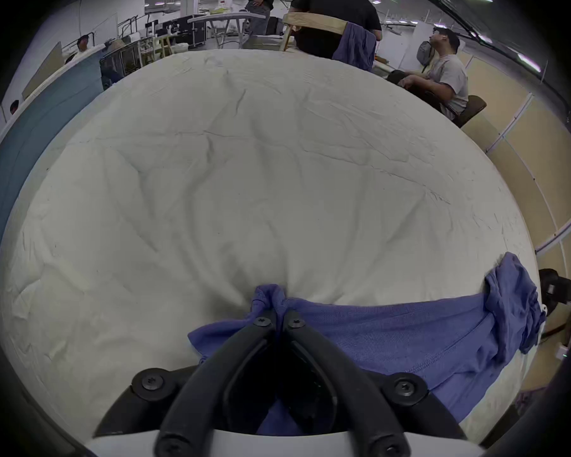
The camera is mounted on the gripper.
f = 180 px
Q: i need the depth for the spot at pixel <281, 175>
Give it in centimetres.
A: 15.1 centimetres.
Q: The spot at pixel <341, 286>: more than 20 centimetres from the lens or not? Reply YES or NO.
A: NO.
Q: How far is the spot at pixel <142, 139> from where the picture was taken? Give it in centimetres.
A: 15.4 centimetres.
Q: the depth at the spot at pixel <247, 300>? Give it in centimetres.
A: 10.3 centimetres.
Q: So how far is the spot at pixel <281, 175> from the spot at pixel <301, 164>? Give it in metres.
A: 0.025 metres.
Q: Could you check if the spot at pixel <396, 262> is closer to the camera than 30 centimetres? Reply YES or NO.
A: YES.
